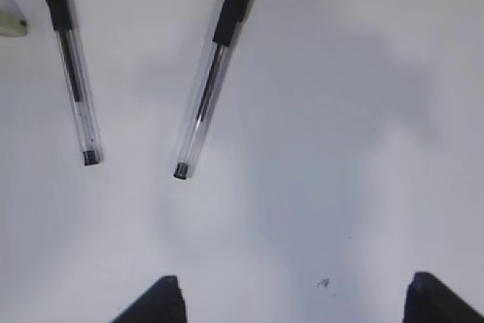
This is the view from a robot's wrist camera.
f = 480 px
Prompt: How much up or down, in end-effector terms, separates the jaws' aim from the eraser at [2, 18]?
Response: 47 millimeters up.

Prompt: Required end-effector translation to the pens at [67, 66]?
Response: 133 millimeters to the left, then 19 millimeters up, then 203 millimeters forward.

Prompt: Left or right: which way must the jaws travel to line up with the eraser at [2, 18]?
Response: Left.

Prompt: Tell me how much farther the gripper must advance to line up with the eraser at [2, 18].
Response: 198 millimeters.

